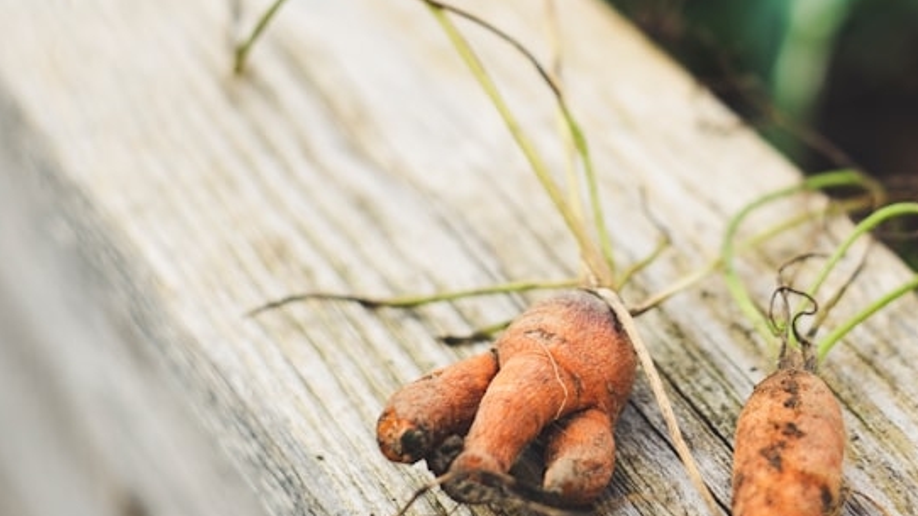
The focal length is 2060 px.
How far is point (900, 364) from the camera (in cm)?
32.5
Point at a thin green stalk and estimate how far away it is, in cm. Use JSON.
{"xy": [492, 92], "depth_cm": 34.3}
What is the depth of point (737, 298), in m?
0.33
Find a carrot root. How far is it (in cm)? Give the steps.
Position in the image: (522, 410)
Edge pixels: (398, 462), (634, 351)
Apparent size = √((634 − 398)² + (462 − 351)²) = 261 px
Actual size ≈ 3.8 cm
Distance = focal length × actual size ÷ apparent size = 2060 × 3.8 ÷ 261 = 30.0 cm
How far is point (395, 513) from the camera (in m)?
0.30
